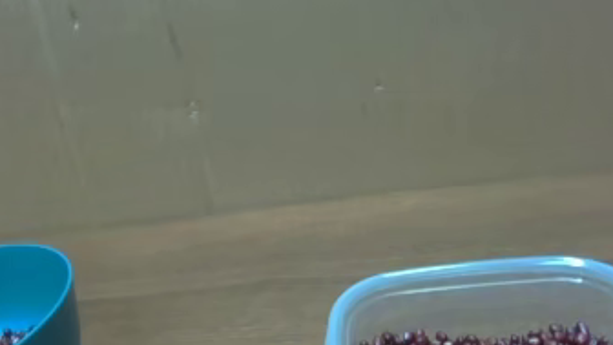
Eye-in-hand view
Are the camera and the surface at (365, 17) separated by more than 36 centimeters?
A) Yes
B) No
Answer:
A) Yes
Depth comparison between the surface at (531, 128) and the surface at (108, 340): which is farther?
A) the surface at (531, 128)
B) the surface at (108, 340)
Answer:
A) the surface at (531, 128)
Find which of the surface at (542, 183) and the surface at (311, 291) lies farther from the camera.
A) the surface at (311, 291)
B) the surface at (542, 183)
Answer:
B) the surface at (542, 183)
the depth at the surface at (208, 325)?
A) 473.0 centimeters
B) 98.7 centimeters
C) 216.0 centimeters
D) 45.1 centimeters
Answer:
D) 45.1 centimeters
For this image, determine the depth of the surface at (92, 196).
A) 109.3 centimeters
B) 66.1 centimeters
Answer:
B) 66.1 centimeters
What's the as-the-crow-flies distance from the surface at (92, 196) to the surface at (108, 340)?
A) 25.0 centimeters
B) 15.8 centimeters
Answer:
A) 25.0 centimeters
